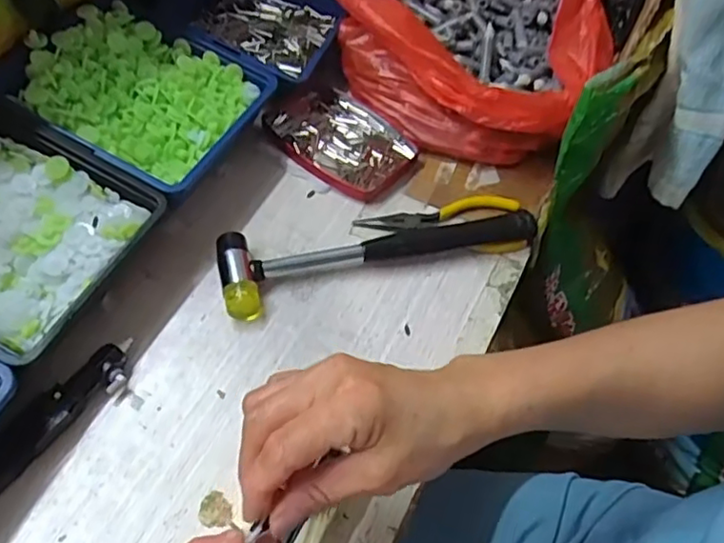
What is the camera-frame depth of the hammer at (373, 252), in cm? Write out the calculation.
Opposite edges: (216, 264), (534, 239)
True size across the line of sight ~ 23.4 cm
Apparent size = sqrt((534 - 216)**2 + (264 - 239)**2) = 319 px
Focal length ~ 620 px
Distance = focal length * true size / apparent size = 620 * 23.4 / 319 = 45.5 cm
